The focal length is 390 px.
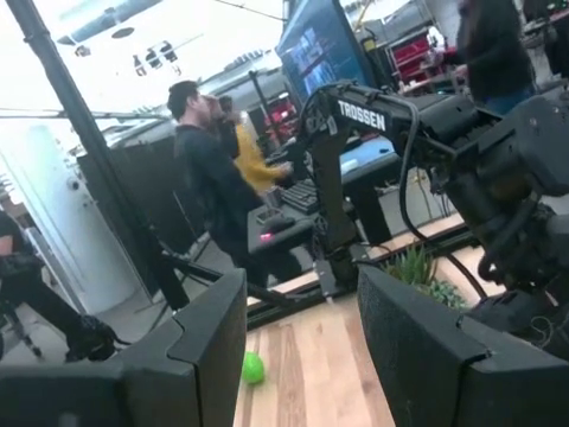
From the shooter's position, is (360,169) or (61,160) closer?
(360,169)

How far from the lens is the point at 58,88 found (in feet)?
2.32

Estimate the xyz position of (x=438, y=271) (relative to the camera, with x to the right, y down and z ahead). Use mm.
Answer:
(296, 111, 756)

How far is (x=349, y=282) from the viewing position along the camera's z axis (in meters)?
0.82

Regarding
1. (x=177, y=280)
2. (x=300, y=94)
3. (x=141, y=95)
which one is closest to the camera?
(x=177, y=280)

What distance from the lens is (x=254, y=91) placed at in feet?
15.37

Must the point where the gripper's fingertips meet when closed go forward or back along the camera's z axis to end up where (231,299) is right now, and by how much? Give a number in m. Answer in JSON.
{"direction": "back", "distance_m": 0.026}

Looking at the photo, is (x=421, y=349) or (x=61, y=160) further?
(x=61, y=160)

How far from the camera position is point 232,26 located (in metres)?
4.47

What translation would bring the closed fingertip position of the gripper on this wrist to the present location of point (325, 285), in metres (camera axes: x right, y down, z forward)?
(0.082, 0.136, 0.729)

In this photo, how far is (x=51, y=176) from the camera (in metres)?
3.87

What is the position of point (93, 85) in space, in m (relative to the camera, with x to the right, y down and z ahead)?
(-2.208, -1.470, 4.335)

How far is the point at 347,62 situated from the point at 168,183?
3933mm

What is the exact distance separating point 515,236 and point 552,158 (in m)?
0.08

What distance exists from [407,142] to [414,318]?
0.35 metres

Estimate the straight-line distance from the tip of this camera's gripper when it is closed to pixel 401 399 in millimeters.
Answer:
38

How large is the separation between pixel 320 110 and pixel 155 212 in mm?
4209

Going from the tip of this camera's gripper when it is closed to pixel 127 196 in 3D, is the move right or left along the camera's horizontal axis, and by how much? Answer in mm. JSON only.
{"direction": "left", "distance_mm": 328}

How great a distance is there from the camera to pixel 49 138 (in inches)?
153.58

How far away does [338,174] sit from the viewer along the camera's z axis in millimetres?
680

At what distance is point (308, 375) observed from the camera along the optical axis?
623 millimetres

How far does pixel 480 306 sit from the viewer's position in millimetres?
339

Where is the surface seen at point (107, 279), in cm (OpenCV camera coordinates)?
(-196.4, 72.9, 417.0)

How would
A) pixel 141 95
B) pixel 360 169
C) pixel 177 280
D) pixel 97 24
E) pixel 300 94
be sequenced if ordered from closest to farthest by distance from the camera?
pixel 177 280, pixel 360 169, pixel 300 94, pixel 97 24, pixel 141 95

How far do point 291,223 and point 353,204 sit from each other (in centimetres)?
20.3

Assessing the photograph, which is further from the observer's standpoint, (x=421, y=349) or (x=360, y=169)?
(x=360, y=169)

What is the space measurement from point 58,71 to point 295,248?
0.78 meters
